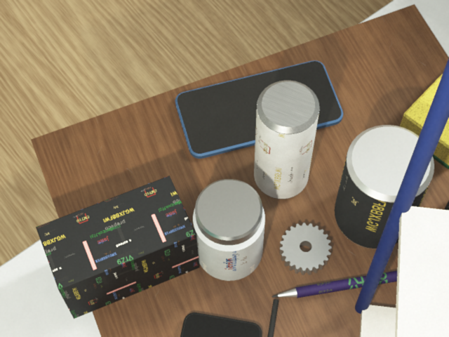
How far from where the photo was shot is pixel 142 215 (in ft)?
2.449

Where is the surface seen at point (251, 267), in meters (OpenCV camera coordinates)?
(0.024, 0.089, 0.785)

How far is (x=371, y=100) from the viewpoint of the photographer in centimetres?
88.9

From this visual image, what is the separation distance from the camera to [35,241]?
67.05 inches

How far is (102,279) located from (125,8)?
1.317m

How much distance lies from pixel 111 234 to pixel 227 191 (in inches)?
4.13

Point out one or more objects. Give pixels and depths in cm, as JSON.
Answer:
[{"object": "phone", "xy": [234, 108], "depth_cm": 87.7}, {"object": "gear", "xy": [301, 257], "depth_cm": 79.8}]

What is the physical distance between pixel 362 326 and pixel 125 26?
1.304m

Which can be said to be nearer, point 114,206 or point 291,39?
point 114,206

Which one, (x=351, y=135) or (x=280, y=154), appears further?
(x=351, y=135)

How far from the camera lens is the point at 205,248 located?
746 millimetres

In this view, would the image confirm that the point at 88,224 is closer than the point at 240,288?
Yes

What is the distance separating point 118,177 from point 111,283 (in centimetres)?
13.4

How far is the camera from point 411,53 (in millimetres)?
916

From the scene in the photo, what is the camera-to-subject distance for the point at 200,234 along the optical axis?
0.738 m

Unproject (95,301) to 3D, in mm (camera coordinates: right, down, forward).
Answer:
(-115, 118, 771)

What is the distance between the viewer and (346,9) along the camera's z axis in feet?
6.417

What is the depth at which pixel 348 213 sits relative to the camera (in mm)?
777
